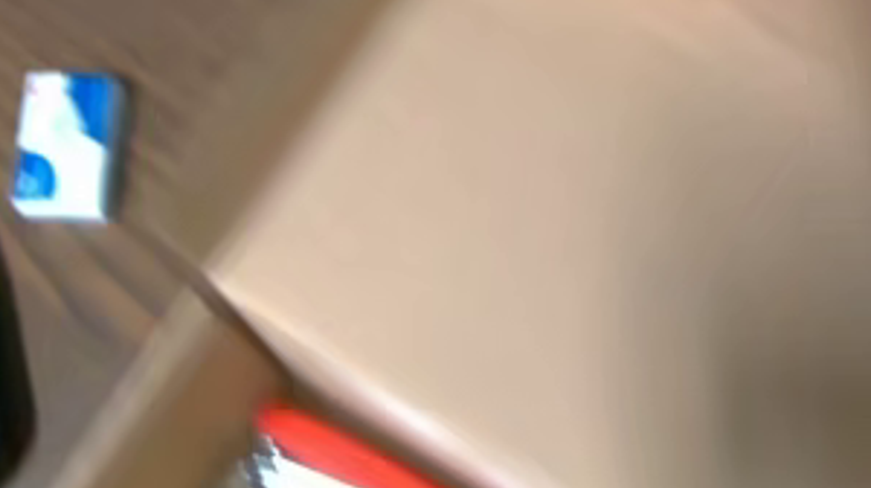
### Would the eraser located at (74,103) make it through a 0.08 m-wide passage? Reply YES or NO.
YES.

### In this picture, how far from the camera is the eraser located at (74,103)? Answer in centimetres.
34.4 cm.

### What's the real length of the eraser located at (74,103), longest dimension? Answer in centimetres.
5.6 cm.

